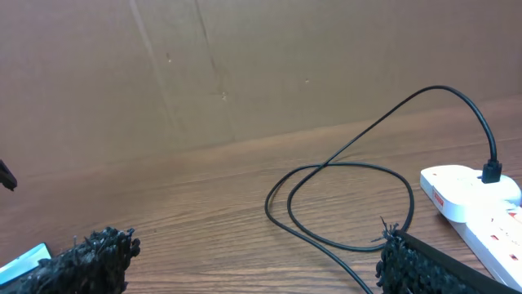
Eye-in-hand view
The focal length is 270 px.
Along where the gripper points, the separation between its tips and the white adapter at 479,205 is 14 cm.
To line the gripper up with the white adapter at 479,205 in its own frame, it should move 21 cm to the right and 9 cm down.
